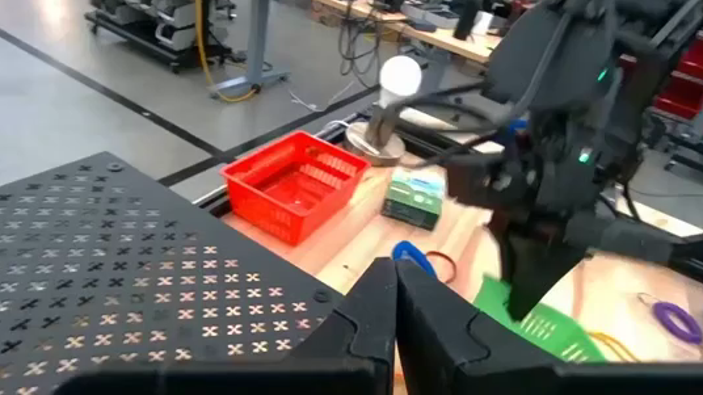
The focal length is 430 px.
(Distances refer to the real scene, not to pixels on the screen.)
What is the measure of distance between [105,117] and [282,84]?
1.206 m

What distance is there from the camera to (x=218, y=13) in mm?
3255

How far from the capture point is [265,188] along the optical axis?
0.531m

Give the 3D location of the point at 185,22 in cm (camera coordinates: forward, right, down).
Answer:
(273.7, -105.9, -111.5)

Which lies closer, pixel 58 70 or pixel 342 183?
pixel 342 183

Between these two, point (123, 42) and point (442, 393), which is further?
point (123, 42)

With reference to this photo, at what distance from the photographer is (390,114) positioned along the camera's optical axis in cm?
63.1

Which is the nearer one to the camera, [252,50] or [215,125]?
[215,125]

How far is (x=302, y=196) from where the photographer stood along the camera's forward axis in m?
0.544

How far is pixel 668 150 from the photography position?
3336 millimetres

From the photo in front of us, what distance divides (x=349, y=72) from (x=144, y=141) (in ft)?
6.206

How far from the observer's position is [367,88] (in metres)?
3.322

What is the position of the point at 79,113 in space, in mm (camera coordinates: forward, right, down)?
(2221, -1416, -437)

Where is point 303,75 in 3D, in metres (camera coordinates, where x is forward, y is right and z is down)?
(3.278, -0.364, -0.933)

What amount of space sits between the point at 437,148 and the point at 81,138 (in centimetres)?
196.6

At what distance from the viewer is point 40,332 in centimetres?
18.3

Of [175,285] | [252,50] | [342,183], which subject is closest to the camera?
[175,285]

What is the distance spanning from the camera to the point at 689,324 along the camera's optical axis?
48.7 cm

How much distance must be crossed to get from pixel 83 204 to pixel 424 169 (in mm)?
501

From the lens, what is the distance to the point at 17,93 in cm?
225.5

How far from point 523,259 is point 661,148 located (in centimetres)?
388.1

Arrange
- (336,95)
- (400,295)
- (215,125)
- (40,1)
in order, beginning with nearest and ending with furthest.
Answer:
(400,295) → (215,125) → (336,95) → (40,1)

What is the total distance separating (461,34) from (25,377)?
1971mm
